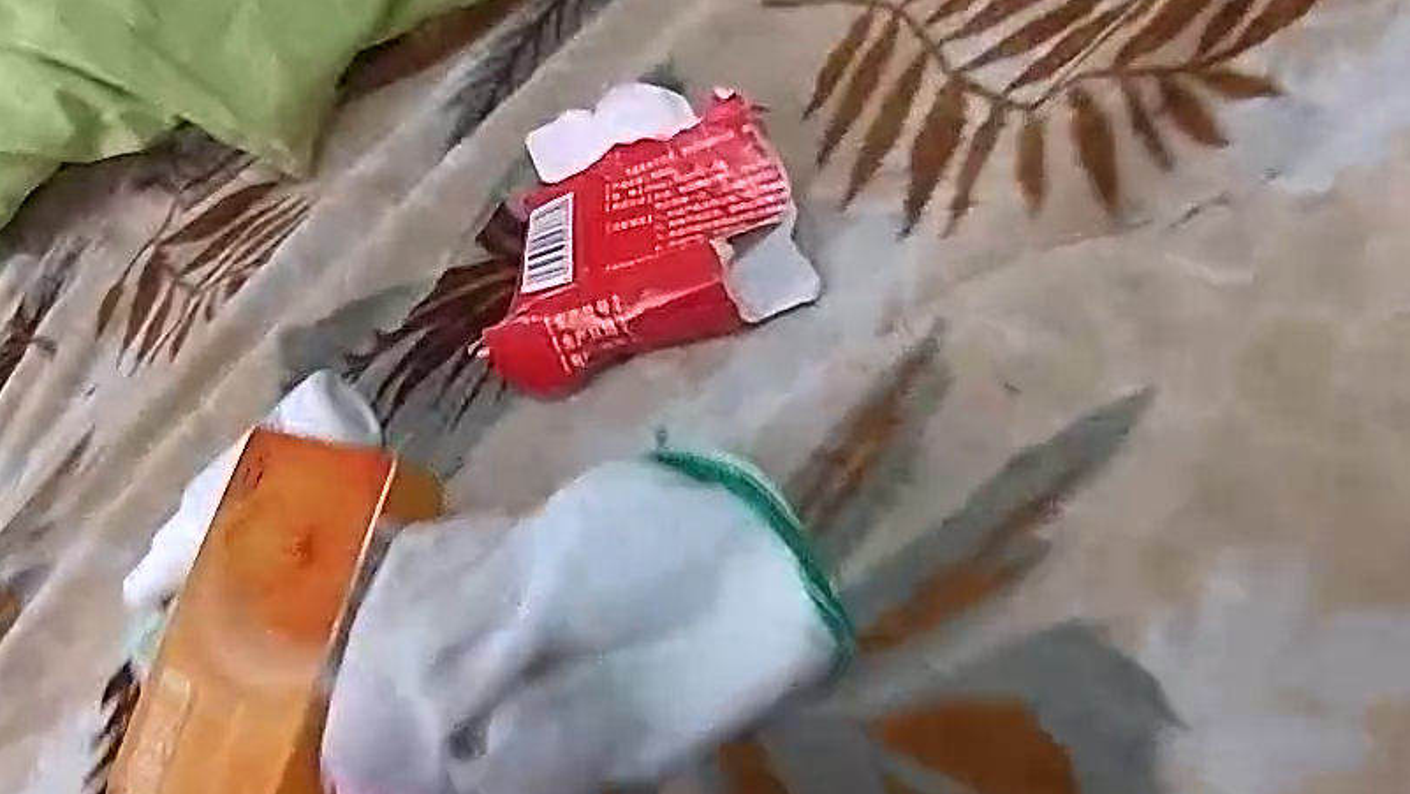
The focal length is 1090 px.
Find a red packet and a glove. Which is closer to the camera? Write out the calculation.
Red packet: pixel (652, 236), depth: about 27.5 cm
Glove: pixel (574, 636), depth: about 19.2 cm
Compare the depths: 19.2 < 27.5
Answer: glove
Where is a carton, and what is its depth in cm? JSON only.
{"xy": [270, 645], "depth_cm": 23.8}
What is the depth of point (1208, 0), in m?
0.216
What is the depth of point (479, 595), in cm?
19.4
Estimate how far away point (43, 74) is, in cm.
41.7
